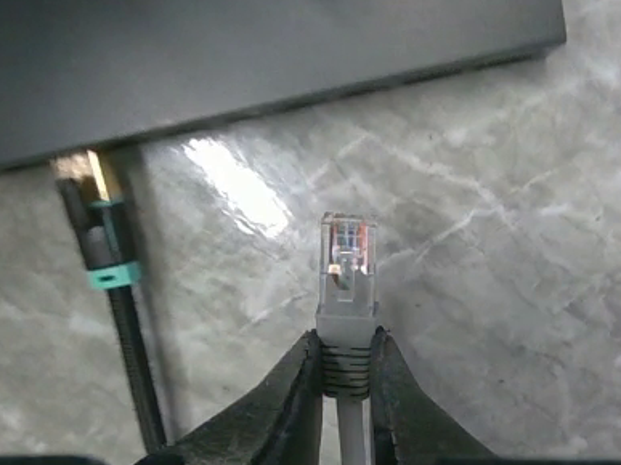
- Need depth of the spot at (523, 100) from the camera. Use a full sentence.
- Relative to the camera, the spot at (523, 100) sits at a depth of 15.3 centimetres.
- What depth does the camera see the spot at (618, 417) at? Use a full sentence.
- Seen from the camera, the spot at (618, 417) lies at a depth of 15.8 centimetres.
- How much distance lies between the spot at (523, 100) and the spot at (467, 351), point to point? Use a full sentence.
- The estimated distance from the spot at (467, 351) to the spot at (523, 100) is 6.6 centimetres.
- Say the depth of the spot at (312, 5). Use a full sentence.
- By my estimate, the spot at (312, 5) is 13.6 centimetres from the camera.
